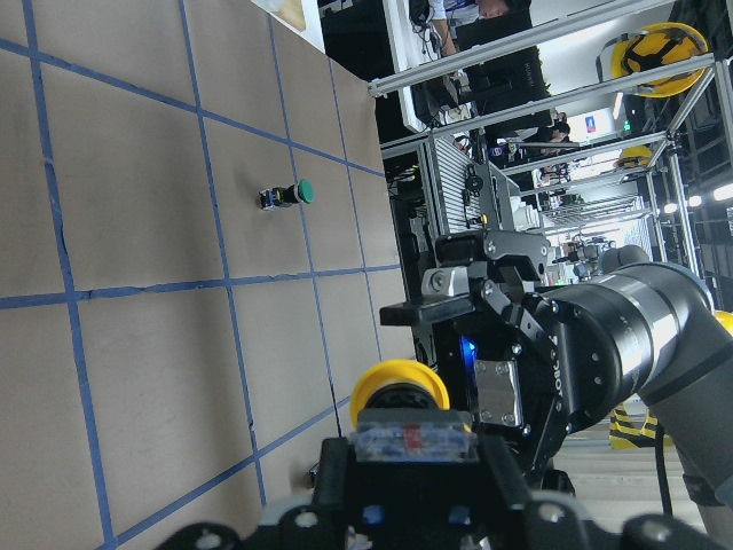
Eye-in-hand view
**Tell me which of the point at x=628, y=282 and the point at x=119, y=375 is more distant from the lens.**
point at x=119, y=375

**Tell me which of the point at x=434, y=187 and the point at x=298, y=452 is more distant from the lens.**
point at x=434, y=187

**Tell me which of the point at x=36, y=29 and the point at x=474, y=233 is more distant from the lens.**
point at x=36, y=29

**Tell me the distance from the viewpoint to the point at x=112, y=370. In centimetres, please.**
54

